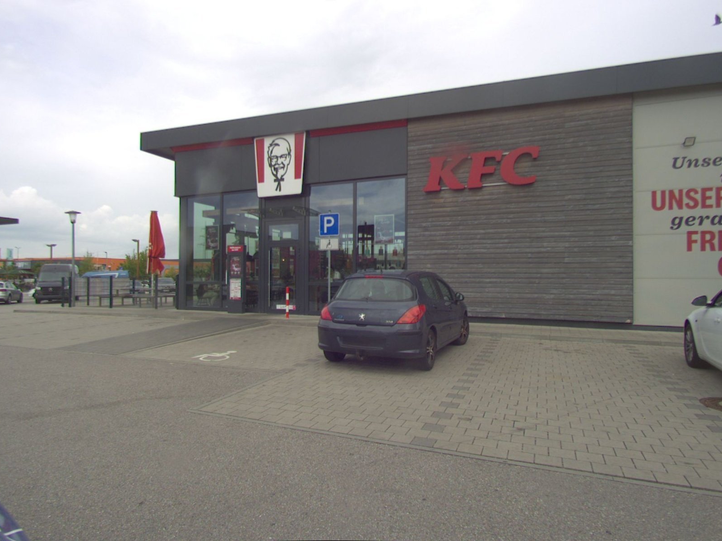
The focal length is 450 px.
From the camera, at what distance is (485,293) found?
39.7ft

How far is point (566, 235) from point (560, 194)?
0.99 metres

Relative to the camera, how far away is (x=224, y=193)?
15436 millimetres

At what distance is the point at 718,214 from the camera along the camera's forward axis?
1039 centimetres

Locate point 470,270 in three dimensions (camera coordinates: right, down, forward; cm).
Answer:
(292, 0, 1225)

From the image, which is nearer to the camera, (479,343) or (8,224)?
(479,343)

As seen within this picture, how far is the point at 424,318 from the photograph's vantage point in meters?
6.38

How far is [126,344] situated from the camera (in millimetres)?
9188

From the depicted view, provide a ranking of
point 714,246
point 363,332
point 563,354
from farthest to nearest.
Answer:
point 714,246, point 563,354, point 363,332

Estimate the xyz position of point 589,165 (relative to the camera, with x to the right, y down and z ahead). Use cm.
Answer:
(551, -249, 1129)

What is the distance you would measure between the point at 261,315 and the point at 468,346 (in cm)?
772

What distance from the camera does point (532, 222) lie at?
460 inches

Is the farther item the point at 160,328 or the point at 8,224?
the point at 8,224

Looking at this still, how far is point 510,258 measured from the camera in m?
11.9

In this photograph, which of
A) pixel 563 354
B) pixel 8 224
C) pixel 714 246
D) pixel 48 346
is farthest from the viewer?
pixel 8 224

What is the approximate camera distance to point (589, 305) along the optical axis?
36.8 feet

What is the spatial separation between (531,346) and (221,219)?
10862 millimetres

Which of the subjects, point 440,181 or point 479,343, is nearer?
point 479,343

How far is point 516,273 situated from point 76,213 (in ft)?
59.3

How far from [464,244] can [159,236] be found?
14.2 m

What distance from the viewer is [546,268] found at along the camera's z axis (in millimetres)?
11578

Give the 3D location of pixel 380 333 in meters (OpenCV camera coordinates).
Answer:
(0.27, 0.87, 6.42)

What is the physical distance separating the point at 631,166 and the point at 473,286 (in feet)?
14.8
